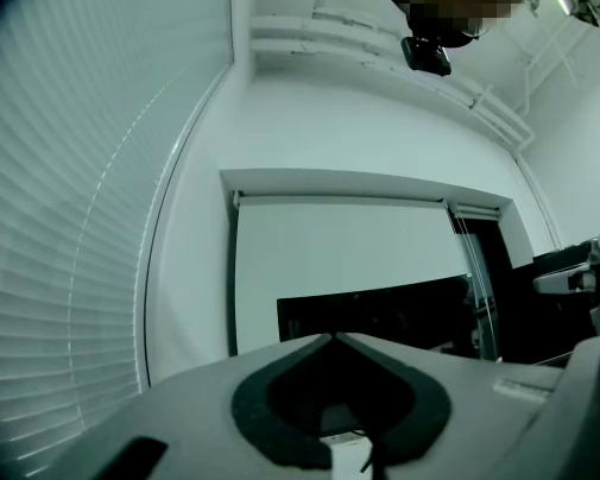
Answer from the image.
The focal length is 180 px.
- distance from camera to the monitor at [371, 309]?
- 38.9 cm
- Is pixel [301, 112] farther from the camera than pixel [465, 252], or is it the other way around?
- Pixel [465, 252]
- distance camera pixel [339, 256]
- 78.0 cm
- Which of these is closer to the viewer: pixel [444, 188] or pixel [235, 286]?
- Pixel [235, 286]
